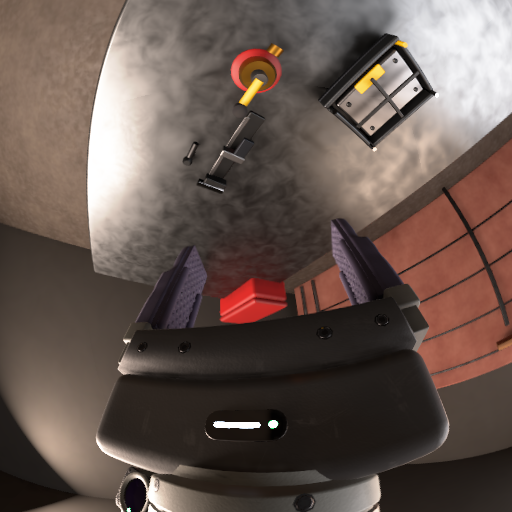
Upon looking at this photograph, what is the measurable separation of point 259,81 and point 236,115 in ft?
0.240

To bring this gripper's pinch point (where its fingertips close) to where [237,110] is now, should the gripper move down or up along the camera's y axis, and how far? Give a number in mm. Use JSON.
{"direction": "up", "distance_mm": 241}

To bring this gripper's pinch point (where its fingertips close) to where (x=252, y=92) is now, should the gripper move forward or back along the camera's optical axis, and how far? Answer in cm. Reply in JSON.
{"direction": "forward", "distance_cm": 14.4}

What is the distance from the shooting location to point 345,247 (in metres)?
0.110

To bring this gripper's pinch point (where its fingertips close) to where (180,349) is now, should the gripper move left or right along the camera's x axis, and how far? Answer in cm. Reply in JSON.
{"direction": "left", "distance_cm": 3.0}

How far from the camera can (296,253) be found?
0.955 metres

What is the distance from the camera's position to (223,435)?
3.7 centimetres

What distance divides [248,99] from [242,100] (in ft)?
0.035

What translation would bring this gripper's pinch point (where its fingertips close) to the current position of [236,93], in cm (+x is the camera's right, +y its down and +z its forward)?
(-4.7, -33.8, 22.4)

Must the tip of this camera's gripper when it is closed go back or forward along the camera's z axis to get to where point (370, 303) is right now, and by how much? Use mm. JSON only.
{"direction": "back", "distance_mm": 91}

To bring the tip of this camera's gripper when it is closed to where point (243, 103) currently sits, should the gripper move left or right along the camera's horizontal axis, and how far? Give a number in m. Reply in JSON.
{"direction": "left", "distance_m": 0.027}

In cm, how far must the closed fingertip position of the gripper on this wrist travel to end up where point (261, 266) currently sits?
88.3

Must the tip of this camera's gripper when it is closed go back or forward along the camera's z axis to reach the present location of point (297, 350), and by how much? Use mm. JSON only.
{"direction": "back", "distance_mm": 98}

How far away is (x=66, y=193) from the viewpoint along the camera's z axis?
146.2 centimetres

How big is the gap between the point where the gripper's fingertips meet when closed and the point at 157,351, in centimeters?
10.4

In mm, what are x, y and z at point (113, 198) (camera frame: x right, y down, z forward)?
(-454, -183, 586)

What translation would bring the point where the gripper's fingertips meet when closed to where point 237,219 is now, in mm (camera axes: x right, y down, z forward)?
(-69, -119, 584)

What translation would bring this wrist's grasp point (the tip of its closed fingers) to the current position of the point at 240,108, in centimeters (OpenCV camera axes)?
(-3.2, -24.4, 16.1)

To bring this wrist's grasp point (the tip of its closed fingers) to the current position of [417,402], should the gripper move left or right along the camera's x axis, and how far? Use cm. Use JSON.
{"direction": "right", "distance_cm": 3.0}
